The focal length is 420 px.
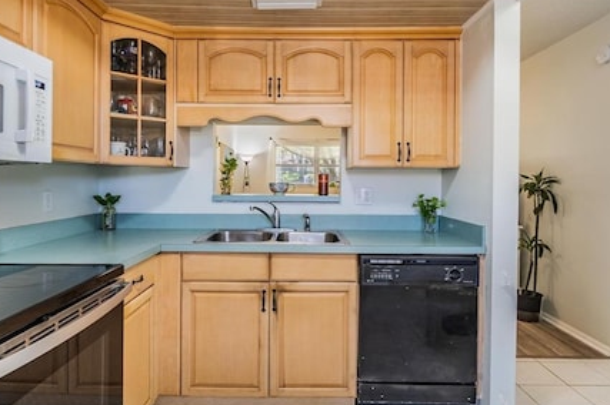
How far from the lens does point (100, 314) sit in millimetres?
1455

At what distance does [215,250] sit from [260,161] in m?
0.89

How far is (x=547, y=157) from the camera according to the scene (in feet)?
12.4

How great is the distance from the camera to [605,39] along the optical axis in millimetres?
3098

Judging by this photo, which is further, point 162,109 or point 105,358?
point 162,109

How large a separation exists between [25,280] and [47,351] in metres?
0.34

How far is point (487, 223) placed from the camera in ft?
7.12

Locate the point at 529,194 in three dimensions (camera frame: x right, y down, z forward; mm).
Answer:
(1970, -70, 3757)

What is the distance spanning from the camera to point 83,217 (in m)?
2.54

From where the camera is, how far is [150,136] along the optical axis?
2512 millimetres

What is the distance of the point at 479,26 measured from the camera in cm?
228

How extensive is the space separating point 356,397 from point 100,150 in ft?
6.19

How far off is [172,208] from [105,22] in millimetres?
1178

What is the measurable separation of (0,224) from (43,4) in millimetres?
960

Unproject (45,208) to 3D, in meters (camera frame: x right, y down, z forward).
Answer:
(-1.34, 0.03, 2.17)

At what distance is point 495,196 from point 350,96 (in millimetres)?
1000

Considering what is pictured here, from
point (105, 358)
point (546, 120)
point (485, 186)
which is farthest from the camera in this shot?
point (546, 120)

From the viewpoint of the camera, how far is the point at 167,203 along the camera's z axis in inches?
111

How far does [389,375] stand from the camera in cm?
223

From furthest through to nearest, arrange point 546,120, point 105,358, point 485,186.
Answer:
point 546,120
point 485,186
point 105,358

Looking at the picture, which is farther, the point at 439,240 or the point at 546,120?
the point at 546,120

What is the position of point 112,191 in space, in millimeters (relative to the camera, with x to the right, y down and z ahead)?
(-1282, -72, 2797)
